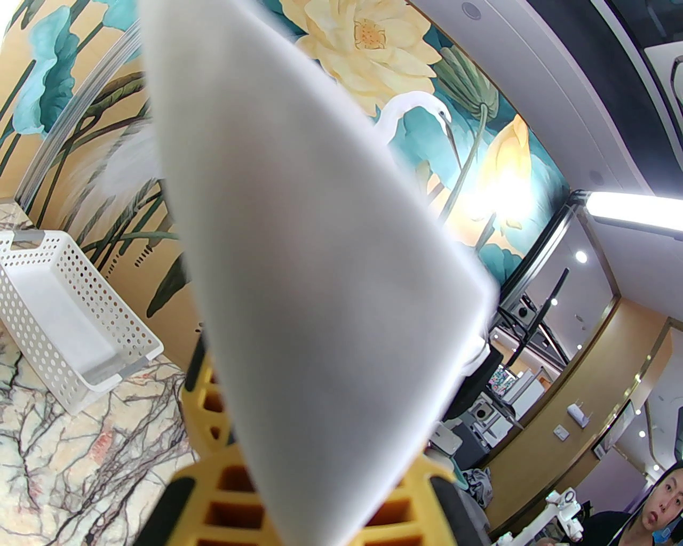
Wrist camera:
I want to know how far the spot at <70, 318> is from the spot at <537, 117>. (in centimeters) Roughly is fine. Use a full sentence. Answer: The segment joining the spot at <70, 318> and the spot at <537, 117> has a length of 273 cm.
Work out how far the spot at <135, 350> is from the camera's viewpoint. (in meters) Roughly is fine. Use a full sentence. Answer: The estimated depth of the spot at <135, 350> from the camera is 0.54 m.
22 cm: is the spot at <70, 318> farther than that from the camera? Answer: Yes.
